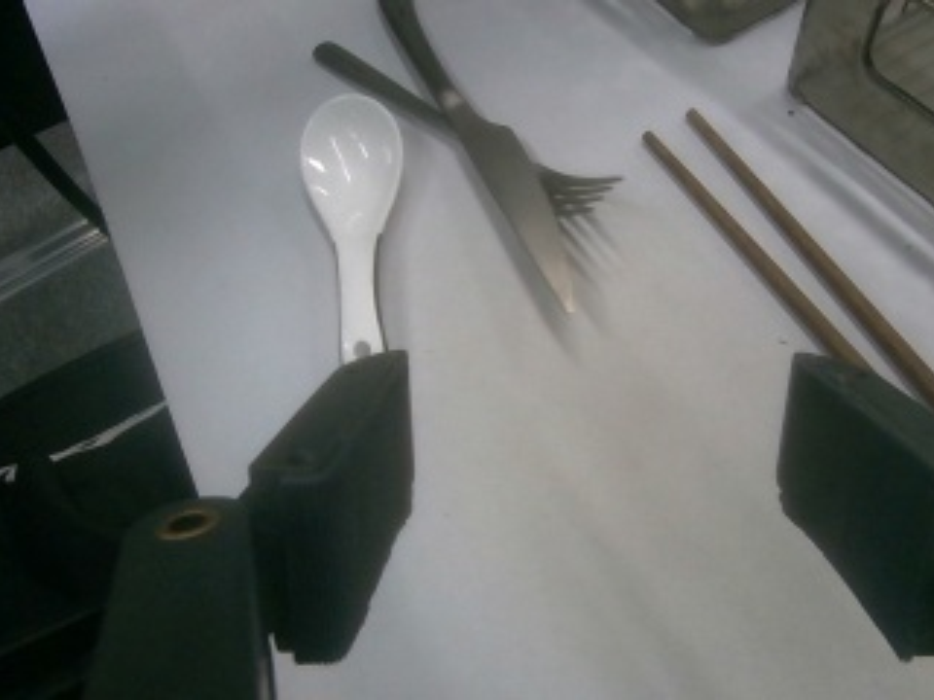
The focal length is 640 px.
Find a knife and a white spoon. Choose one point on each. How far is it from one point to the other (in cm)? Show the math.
Knife: at (491, 141), depth ≈ 25.5 cm
White spoon: at (351, 141), depth ≈ 25.7 cm
Difference in the image plane ≈ 5.7 cm
Depth difference = 25.7 − 25.5 = 0.2 cm
Distance = √(difference in the image plane² + depth difference²) = √(5.7² + 0.2²) = 5.7 cm
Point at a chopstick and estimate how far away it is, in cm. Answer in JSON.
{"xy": [897, 351], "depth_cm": 19.9}
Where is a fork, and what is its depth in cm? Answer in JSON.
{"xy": [576, 191], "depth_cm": 24.6}
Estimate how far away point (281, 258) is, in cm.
25.5
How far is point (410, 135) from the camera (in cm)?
27.6
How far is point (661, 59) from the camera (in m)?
0.28
